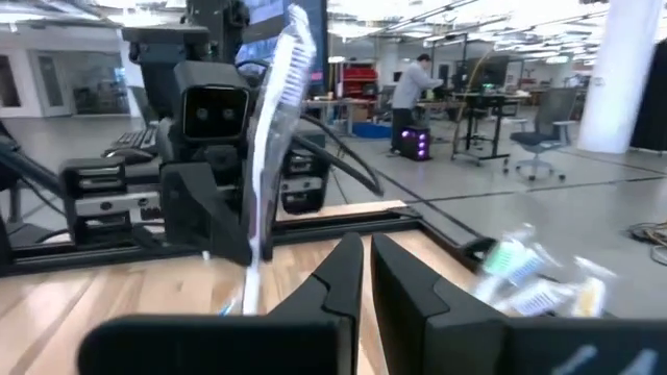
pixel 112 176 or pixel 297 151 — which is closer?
pixel 112 176

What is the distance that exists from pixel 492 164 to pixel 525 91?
147.5 centimetres

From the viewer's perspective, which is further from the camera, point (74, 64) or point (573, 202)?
point (74, 64)

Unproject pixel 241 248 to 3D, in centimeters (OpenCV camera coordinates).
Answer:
(-5.0, 3.2, 18.4)

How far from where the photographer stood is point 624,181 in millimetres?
4066

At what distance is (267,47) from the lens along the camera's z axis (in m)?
1.043

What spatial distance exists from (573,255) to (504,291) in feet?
8.738

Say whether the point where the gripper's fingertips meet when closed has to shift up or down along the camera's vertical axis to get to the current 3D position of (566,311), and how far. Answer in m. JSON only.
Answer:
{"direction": "down", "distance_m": 0.062}

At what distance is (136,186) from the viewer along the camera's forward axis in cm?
22.3

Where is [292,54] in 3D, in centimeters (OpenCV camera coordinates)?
(-1.9, -6.2, 15.6)

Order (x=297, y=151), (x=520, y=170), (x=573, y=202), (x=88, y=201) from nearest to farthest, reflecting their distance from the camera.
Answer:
(x=88, y=201) < (x=297, y=151) < (x=573, y=202) < (x=520, y=170)

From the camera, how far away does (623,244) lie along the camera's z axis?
2.540 m

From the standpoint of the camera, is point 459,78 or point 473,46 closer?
point 459,78

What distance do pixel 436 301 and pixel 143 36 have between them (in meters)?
0.284

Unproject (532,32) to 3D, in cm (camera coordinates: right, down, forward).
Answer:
(309.2, -242.9, 522.1)

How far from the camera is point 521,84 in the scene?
5.325 m

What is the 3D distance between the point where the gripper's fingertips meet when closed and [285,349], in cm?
7.5

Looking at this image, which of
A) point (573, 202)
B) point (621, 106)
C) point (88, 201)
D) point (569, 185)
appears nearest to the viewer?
point (88, 201)

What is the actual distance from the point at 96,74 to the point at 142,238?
5.537 m

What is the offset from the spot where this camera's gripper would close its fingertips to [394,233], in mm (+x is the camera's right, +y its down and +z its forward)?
(113, 72, 575)

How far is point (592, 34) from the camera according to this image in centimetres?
513.4

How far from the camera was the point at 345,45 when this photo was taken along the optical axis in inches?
218.99

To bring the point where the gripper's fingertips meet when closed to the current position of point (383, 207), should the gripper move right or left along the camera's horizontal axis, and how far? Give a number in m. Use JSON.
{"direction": "right", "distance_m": 0.104}

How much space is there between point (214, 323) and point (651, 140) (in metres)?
7.006

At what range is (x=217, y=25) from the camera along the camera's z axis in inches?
16.85

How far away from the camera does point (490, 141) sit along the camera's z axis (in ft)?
17.913

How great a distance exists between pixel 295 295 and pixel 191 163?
19.5cm
